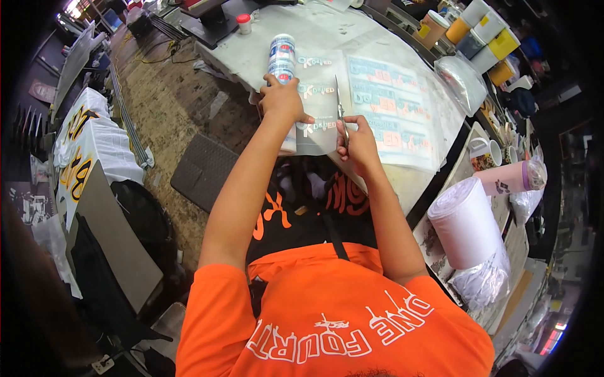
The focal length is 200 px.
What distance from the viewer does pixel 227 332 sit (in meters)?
0.170

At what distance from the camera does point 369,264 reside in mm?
463

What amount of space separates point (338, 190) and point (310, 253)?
24.1 cm

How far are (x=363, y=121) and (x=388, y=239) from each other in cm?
23.8

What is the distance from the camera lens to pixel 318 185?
42.38 inches

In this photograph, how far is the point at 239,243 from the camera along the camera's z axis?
0.271 metres

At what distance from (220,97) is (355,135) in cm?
126.2

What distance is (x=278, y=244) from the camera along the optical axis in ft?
1.729

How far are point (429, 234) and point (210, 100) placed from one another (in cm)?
152.4

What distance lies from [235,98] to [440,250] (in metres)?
1.464

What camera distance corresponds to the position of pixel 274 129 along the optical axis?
0.998ft

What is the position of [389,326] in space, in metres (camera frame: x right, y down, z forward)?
(0.119, 0.197, 0.195)

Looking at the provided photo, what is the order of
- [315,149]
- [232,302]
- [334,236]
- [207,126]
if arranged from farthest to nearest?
[207,126] > [334,236] > [315,149] > [232,302]

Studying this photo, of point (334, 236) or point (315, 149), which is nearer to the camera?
point (315, 149)

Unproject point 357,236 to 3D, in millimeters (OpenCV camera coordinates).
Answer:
(154, 147, 522)

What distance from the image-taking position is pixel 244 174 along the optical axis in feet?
0.916

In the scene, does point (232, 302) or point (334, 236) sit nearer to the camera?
point (232, 302)

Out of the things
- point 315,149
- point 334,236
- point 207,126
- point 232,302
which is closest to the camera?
point 232,302

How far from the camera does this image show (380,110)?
0.449 metres

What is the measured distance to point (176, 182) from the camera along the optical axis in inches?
28.20

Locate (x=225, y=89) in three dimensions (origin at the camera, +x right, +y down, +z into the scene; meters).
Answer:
(-0.577, -0.712, 1.245)

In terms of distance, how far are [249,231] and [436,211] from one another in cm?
39.1

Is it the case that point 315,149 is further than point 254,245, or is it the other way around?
point 254,245
